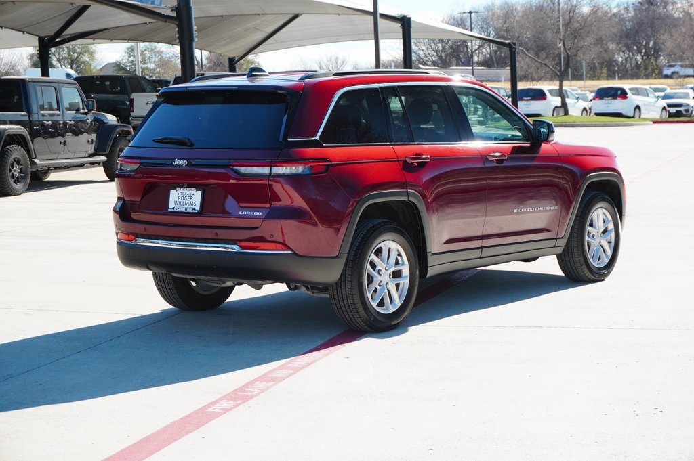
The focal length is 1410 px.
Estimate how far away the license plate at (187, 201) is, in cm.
940.1
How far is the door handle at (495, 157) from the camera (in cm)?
1052.6
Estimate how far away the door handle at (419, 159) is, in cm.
974.8
